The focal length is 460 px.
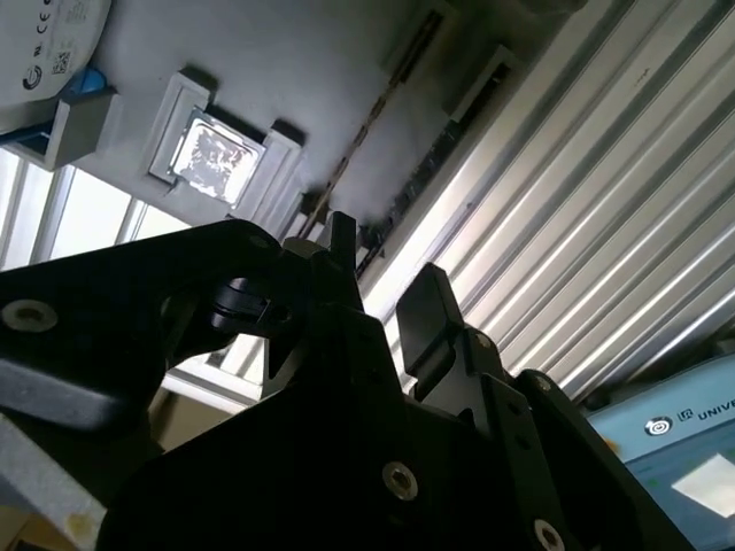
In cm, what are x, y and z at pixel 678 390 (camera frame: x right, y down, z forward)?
(19.8, 7.4, 28.5)

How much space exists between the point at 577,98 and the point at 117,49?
0.721ft

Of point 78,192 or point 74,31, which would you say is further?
point 78,192

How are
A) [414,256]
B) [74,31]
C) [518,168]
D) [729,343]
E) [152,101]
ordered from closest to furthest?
[74,31] → [152,101] → [518,168] → [414,256] → [729,343]

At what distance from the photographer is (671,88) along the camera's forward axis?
0.225 m

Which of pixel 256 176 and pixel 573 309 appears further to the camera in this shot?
pixel 573 309

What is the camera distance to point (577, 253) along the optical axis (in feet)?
0.888

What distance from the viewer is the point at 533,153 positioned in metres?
0.240

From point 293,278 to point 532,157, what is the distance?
0.607ft

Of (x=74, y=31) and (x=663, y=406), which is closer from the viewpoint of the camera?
(x=74, y=31)

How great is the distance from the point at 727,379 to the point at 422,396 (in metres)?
0.265

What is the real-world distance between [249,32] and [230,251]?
149mm

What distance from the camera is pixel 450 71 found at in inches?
8.32

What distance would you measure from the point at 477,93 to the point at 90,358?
7.20 inches

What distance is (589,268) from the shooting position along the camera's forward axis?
0.905ft

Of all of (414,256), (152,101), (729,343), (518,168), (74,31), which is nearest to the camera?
(74,31)

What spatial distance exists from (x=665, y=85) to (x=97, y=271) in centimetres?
26.1

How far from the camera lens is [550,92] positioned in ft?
0.738

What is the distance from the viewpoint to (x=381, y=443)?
0.217 ft

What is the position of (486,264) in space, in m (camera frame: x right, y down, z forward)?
(0.072, -0.006, 0.274)

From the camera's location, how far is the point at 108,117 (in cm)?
21.8

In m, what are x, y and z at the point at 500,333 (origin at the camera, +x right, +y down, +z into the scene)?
(0.088, 0.039, 0.300)

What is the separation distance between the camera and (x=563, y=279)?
0.918 feet
